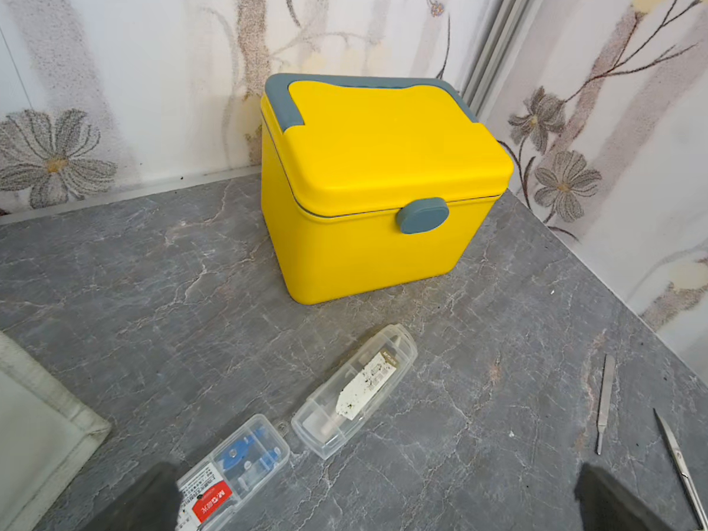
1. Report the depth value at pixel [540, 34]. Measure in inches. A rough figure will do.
22
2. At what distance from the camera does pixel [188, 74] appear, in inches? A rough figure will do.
16
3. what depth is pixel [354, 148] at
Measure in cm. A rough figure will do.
31
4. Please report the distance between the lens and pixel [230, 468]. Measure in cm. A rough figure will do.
29
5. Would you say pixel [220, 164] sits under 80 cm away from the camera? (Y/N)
Y
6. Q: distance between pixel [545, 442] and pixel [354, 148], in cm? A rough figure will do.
31
